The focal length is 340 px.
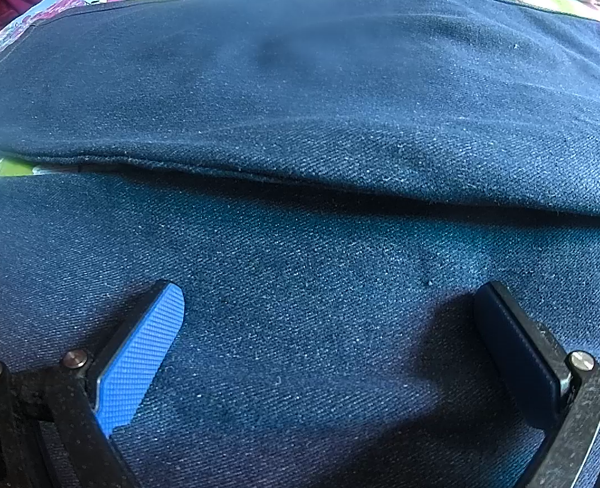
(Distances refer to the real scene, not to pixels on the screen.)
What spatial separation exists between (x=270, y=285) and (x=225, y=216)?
0.104 ft

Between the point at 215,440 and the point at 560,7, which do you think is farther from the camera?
the point at 560,7

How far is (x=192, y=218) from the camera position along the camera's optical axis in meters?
0.123

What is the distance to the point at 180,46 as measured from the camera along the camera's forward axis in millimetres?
168

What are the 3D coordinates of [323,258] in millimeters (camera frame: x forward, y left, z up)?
(111, -7, -5)

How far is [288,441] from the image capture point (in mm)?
87

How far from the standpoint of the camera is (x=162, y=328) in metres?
0.095

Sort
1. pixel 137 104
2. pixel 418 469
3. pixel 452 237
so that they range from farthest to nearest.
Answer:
pixel 137 104
pixel 452 237
pixel 418 469

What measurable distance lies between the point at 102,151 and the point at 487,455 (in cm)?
17.7

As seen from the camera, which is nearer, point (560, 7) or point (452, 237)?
point (452, 237)

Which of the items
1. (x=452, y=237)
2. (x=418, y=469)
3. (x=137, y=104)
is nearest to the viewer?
(x=418, y=469)

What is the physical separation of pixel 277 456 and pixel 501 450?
0.066 m

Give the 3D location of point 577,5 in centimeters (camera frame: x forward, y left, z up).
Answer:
(18.9, -27.6, 22.4)

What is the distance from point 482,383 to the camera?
0.088m

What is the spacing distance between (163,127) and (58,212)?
65 millimetres

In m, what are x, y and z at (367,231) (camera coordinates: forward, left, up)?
(0.110, -0.022, 0.004)

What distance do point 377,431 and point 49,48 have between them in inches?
13.62

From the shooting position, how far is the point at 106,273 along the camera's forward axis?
115mm

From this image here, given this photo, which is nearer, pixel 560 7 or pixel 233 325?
pixel 233 325

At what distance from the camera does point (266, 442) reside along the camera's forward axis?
0.087 meters

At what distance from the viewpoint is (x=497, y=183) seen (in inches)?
3.55

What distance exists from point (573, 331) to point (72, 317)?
0.177 metres

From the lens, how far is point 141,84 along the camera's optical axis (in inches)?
6.10
